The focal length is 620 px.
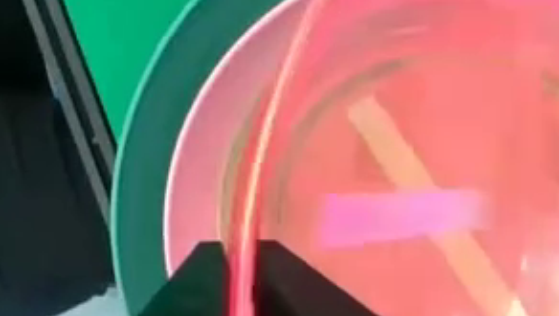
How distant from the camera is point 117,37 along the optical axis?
0.264 metres

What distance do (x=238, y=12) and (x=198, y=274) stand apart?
0.157m

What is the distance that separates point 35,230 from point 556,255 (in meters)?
0.420

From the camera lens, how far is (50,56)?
276 mm

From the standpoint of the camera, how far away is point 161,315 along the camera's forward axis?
0.073 metres

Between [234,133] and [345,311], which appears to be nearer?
[345,311]

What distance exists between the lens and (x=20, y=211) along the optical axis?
49.3 cm

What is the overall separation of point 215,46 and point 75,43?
8.0cm

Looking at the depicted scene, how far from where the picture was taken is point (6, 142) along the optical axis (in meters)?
0.488

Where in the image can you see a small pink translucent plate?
[414, 113]

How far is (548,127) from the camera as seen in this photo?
0.190m

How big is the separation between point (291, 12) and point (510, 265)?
0.100m

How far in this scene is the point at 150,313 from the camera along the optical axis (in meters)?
0.073

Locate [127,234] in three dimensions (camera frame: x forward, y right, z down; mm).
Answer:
(226, -57, 29)

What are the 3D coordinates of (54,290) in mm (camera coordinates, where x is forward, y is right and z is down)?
(541, -206, 121)

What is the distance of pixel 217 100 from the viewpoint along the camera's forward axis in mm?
208
